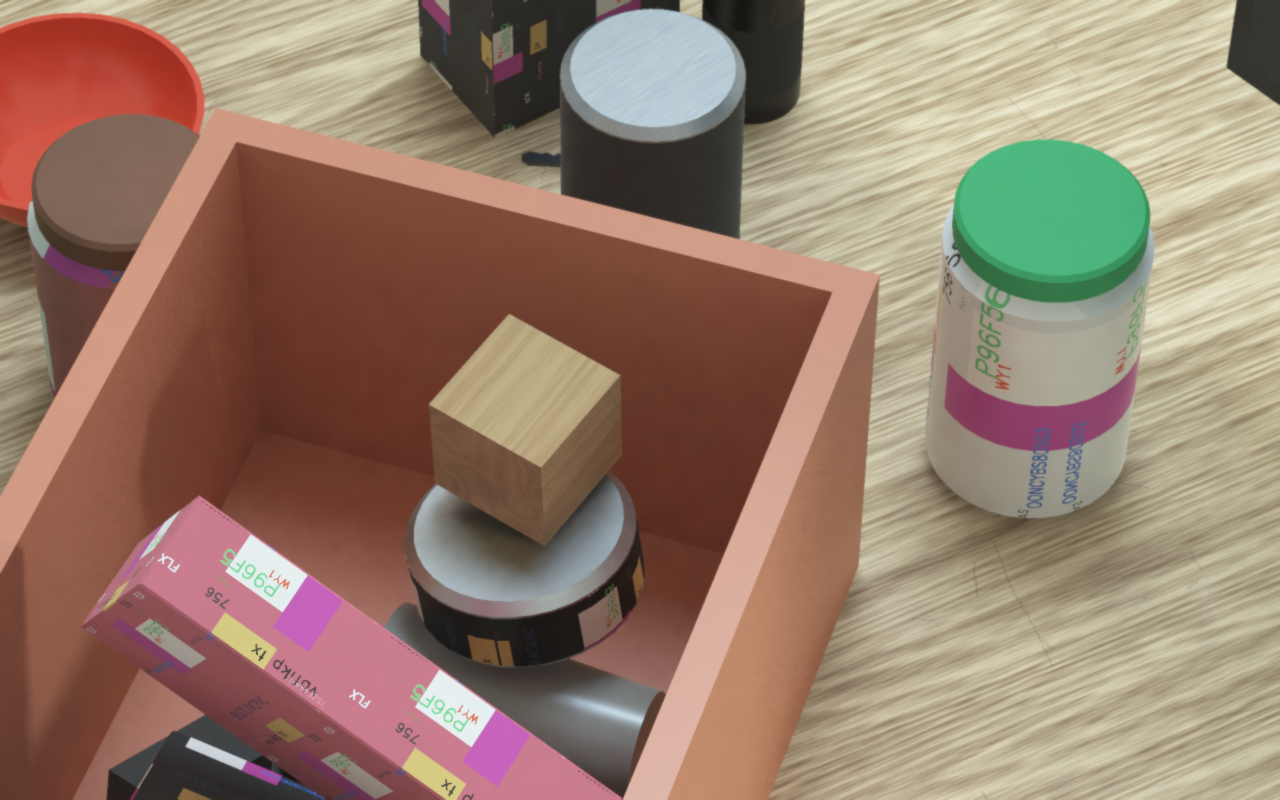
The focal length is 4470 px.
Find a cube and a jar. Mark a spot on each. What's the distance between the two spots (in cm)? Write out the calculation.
Cube: at (526, 429), depth ≈ 158.3 cm
Jar: at (1038, 328), depth ≈ 168.0 cm
Gap across the image ≈ 19.3 cm
Depth gap = 168.0 - 158.3 = 9.7 cm
Distance = √(gap across the image² + depth gap²) = √(19.3² + 9.7²) = 21.6 cm
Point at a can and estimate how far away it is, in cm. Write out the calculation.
Location: (524, 580)
Edge pixels: (411, 581), (643, 563)
Size in the image = √((643 - 411)² + (581 - 563)²) = 233 px
Actual size ≈ 8.4 cm
Distance = focal length × actual size / size in the image = 4470 × 8.4 / 233 = 161.2 cm
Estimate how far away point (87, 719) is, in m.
1.670
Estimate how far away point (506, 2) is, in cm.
184.9
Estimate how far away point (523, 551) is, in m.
1.612
